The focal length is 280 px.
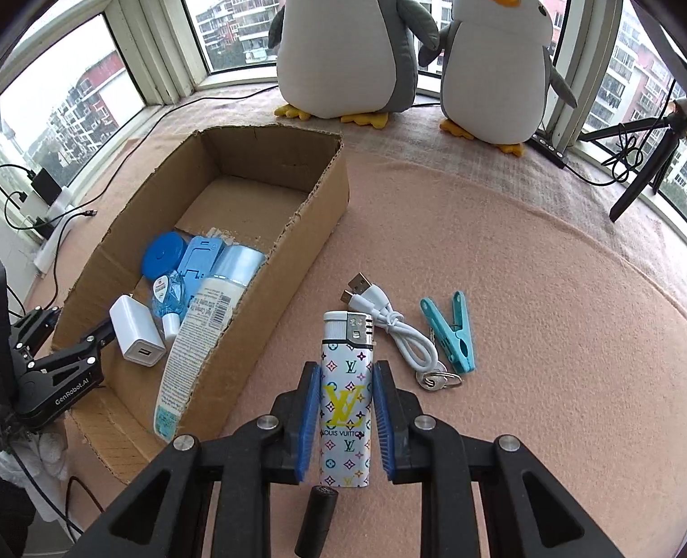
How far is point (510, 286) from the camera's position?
0.561 ft

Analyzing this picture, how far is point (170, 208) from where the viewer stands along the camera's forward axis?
21.6cm

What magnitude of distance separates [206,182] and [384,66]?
0.716ft

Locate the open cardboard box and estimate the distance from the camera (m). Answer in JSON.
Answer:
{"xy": [299, 238], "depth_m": 0.152}

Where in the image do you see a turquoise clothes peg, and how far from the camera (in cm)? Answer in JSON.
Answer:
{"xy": [452, 333], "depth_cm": 15.3}

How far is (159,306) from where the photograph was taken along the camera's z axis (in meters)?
0.16

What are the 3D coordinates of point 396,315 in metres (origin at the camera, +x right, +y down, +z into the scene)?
(0.032, 0.022, 0.163)

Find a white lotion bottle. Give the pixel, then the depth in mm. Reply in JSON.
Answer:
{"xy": [196, 346], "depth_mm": 139}

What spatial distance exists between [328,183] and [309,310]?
3.22 inches

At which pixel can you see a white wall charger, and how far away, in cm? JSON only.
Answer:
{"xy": [135, 335], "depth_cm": 13.8}

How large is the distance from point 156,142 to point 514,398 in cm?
54.0

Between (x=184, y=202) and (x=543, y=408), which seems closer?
(x=543, y=408)

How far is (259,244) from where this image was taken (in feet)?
0.67

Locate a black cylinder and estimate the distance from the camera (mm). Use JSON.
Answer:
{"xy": [317, 522], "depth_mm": 106}

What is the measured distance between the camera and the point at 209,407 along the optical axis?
0.393 feet

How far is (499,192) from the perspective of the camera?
21.2 cm

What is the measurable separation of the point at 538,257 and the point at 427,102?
0.808 feet

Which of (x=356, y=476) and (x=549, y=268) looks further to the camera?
(x=549, y=268)

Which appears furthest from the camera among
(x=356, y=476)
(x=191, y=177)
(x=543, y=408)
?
(x=191, y=177)

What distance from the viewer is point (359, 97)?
0.26m

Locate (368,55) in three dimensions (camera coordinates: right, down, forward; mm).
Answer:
(25, -228, 210)

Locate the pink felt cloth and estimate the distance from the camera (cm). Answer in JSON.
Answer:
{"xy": [547, 346], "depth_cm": 14.9}

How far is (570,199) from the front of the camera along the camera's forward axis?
0.21m
